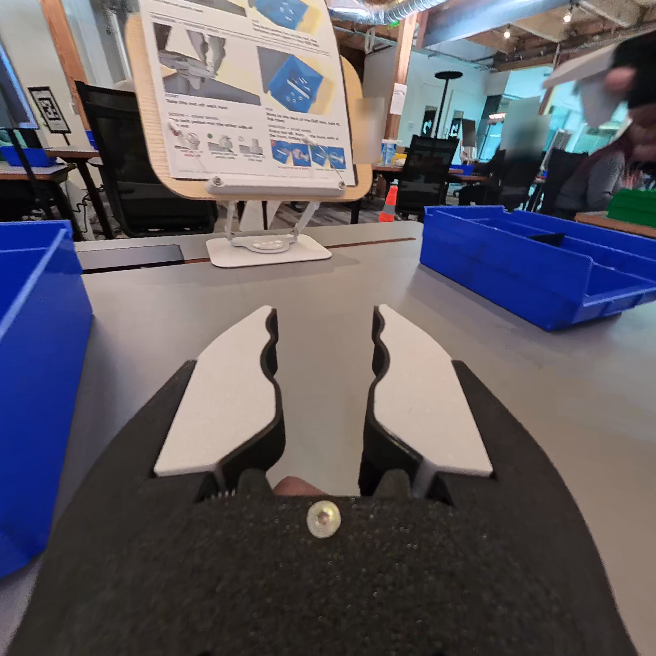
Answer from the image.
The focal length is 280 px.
Depth order question: does the surface at column 288, row 55 come after the surface at column 43, row 144 going away from the camera? Write 1 for yes and 0 for no.
Answer:
0
Ranking the surface at column 280, row 182 and the surface at column 183, row 415 by distance from the camera, which comes out farther?
Answer:
The surface at column 280, row 182.
What's the camera's distance to the surface at column 241, row 168, in centimetres?
Answer:
The camera is 39.9 cm from the surface at column 241, row 168.
What's the additional depth of the surface at column 126, row 156 compared with the surface at column 11, row 375, in centimetres?
Answer:
Something like 124.1 cm.
The surface at column 280, row 182 from the surface at column 11, row 375, distance, in centimetres?
Answer:
About 37.1 cm.
